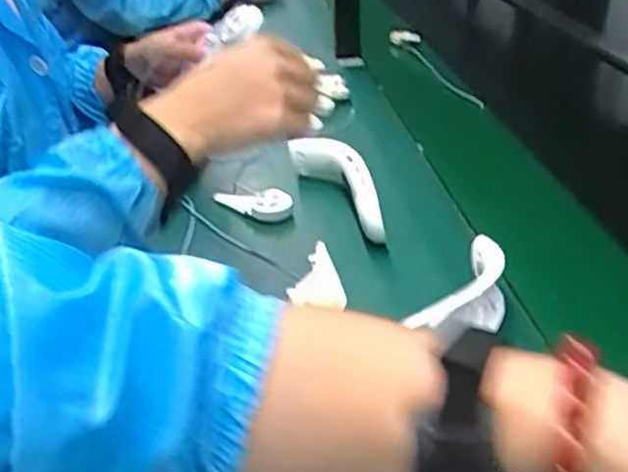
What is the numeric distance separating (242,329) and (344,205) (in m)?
0.465

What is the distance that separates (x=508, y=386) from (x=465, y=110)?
82.1 centimetres

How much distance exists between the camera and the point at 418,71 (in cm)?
122.6

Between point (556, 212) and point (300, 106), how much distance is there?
484mm

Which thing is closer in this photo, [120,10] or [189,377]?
[189,377]

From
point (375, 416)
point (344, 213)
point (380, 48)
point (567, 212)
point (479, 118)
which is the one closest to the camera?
point (375, 416)

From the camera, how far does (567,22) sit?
4.190ft

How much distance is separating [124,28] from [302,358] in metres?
1.335

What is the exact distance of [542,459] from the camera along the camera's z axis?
270mm

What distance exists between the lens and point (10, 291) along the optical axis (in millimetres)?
271

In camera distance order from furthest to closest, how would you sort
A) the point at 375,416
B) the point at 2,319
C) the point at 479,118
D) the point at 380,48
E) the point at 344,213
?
the point at 380,48, the point at 479,118, the point at 344,213, the point at 375,416, the point at 2,319

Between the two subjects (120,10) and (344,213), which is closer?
(344,213)

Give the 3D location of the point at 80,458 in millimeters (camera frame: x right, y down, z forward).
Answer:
(-88, 84, 269)

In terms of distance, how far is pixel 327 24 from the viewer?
184.4 cm

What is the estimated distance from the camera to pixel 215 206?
30.71 inches

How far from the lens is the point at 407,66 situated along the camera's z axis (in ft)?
4.191

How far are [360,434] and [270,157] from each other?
0.579 m

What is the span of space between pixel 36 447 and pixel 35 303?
2.08 inches

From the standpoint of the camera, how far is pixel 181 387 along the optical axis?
0.930ft

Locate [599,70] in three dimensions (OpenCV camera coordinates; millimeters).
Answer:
(491, -285, 1230)

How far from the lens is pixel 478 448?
0.276 m

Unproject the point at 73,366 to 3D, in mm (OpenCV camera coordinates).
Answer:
(-93, 51, 276)
